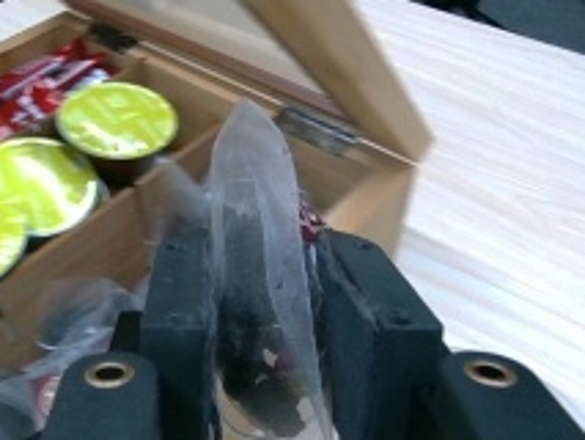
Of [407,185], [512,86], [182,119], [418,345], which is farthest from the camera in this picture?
[512,86]

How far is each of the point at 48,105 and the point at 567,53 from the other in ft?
1.21

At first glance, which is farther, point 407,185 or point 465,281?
point 465,281

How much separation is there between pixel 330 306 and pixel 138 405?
37mm

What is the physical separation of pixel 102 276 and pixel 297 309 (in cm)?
16.7

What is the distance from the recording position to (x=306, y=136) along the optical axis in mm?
260

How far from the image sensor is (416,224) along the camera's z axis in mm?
330

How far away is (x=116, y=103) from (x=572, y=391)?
0.23m

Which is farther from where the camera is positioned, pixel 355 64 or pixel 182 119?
pixel 182 119

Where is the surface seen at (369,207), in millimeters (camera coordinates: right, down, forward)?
(28, -4, 228)

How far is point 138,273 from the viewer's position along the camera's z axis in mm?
256

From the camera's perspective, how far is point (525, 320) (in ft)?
0.95

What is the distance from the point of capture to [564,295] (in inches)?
11.83

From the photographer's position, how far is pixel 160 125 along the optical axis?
10.59 inches

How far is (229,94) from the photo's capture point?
278 mm

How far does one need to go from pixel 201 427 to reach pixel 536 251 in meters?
0.28

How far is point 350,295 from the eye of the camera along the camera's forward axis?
0.282ft

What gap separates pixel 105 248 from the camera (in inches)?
9.08

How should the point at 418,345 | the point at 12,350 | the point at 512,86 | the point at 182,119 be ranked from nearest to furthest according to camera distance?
the point at 418,345 < the point at 12,350 < the point at 182,119 < the point at 512,86

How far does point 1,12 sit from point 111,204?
1.216 feet

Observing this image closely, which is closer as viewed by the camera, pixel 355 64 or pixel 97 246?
pixel 355 64

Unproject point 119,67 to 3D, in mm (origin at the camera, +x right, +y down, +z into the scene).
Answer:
(-93, -82, 312)

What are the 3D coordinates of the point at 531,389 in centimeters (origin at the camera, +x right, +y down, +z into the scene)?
(2.7, 1.9, 7.1)
